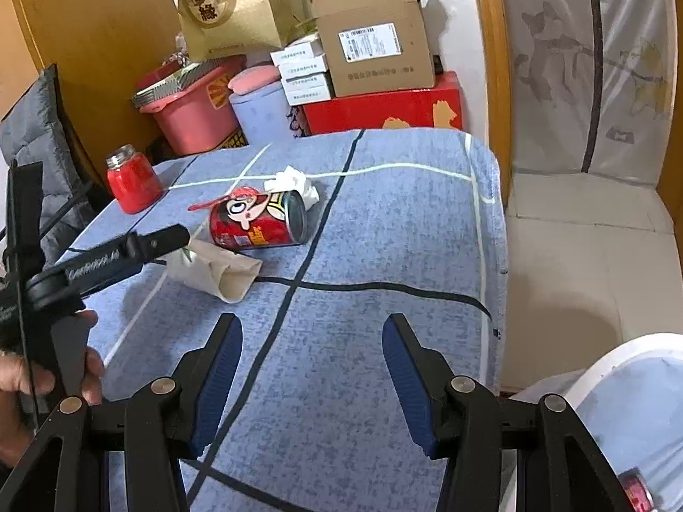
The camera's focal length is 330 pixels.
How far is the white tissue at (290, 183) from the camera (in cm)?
35.1
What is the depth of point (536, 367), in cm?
59.4
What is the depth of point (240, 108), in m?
0.85
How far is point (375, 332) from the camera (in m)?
0.21
